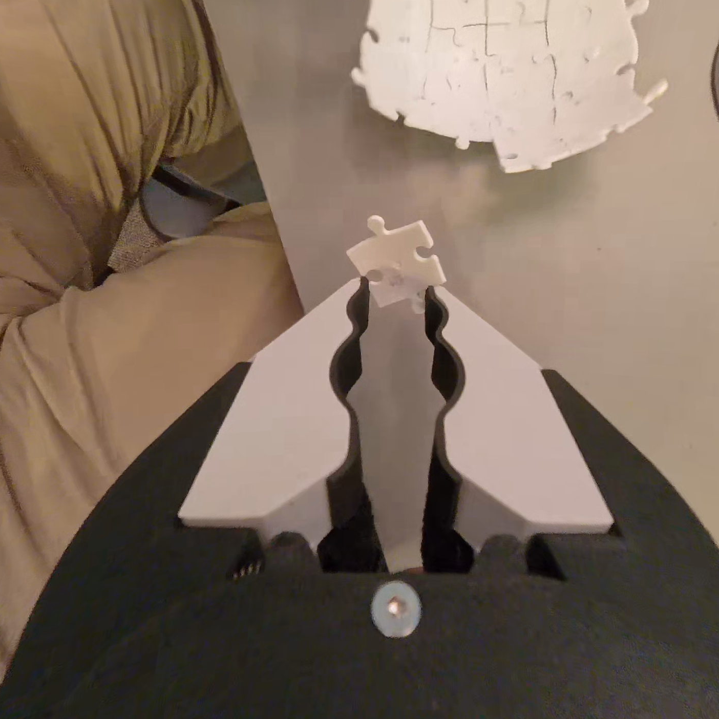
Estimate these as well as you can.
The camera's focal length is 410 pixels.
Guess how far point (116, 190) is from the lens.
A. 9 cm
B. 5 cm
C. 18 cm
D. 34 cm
D. 34 cm
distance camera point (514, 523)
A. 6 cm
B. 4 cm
A. 6 cm
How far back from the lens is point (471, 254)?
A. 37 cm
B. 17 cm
B. 17 cm
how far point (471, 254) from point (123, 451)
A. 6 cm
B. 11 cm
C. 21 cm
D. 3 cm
C. 21 cm
